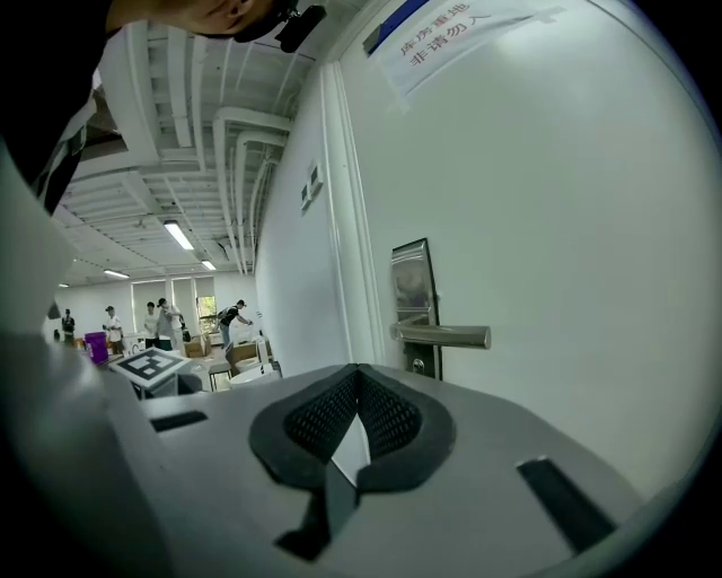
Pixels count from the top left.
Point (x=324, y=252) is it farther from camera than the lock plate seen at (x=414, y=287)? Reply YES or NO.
YES
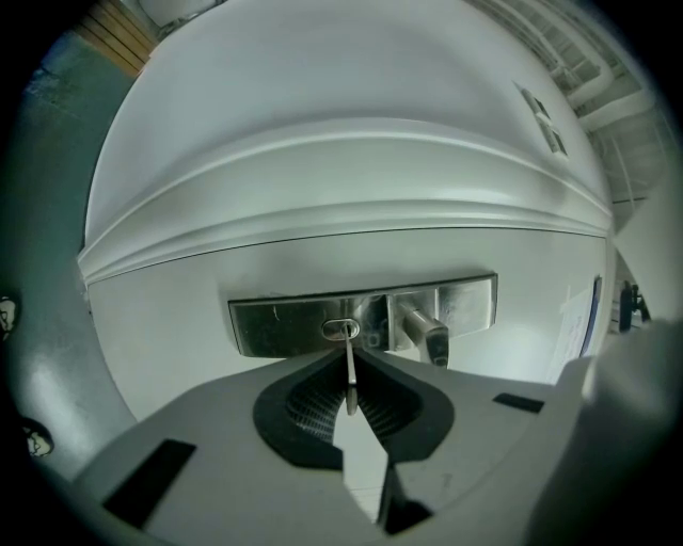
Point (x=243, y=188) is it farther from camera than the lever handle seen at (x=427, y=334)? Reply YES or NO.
YES
